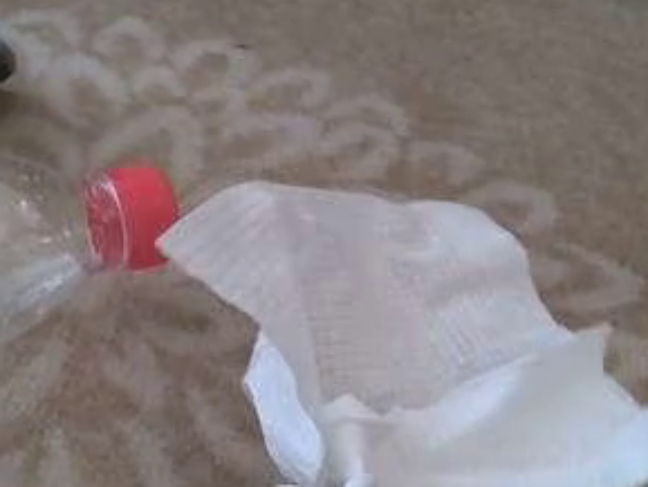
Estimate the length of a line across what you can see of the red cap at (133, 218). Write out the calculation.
Actual size ≈ 3.1 cm
Edges: (133, 167), (133, 270)
Apparent size = 270 - 167 = 103 px
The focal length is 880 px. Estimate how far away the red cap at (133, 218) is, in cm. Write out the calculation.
Depth = focal length × actual size / apparent size = 880 × 3.1 / 103 = 26.5 cm
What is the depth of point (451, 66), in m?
0.496
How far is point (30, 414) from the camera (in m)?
0.242
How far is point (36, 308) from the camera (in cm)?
26.1
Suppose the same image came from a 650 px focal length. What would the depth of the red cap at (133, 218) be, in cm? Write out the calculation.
Depth = focal length × actual size / apparent size = 650 × 3.1 / 103 = 19.6 cm
